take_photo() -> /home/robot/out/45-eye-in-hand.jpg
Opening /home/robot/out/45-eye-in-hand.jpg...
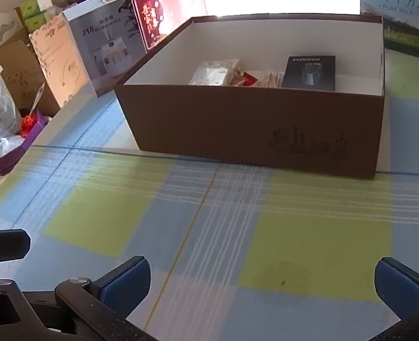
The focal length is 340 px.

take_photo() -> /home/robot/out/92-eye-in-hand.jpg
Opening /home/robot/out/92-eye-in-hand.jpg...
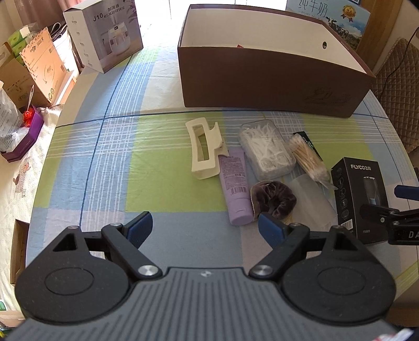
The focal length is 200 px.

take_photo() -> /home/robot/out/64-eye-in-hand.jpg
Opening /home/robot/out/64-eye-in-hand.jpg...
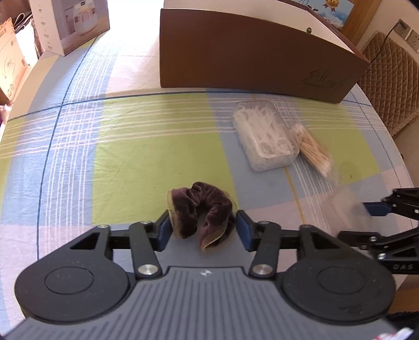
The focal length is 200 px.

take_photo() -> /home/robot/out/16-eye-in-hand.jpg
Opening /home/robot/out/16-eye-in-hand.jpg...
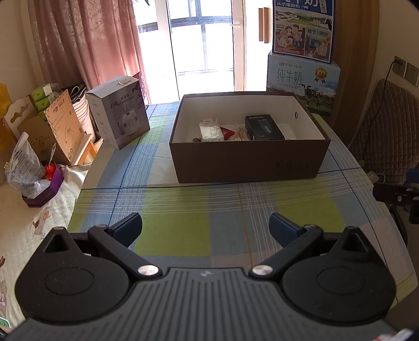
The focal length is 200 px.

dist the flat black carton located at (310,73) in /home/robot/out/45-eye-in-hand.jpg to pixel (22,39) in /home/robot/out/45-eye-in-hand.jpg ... 116 centimetres
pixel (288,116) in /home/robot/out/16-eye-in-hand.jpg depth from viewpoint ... 58 centimetres
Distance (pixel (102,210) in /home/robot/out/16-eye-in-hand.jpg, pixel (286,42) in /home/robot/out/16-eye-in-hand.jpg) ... 78 centimetres
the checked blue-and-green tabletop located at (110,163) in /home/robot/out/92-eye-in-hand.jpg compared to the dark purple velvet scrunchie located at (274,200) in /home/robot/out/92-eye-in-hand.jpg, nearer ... the dark purple velvet scrunchie
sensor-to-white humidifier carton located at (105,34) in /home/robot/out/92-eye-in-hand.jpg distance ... 31 centimetres
